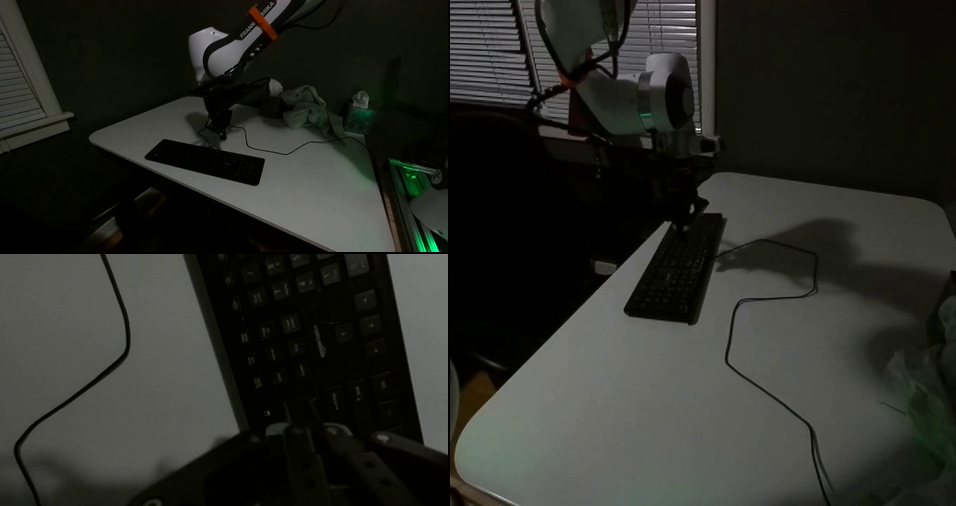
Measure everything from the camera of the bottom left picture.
The estimated distance from pixel 86,314 to the smaller arrow keys @ 371,325 is 0.246 metres.
The actual distance between pixel 292,473 and pixel 370,289 is close to 0.190 metres.
The camera is separated from pixel 80,462 by 0.326 metres.
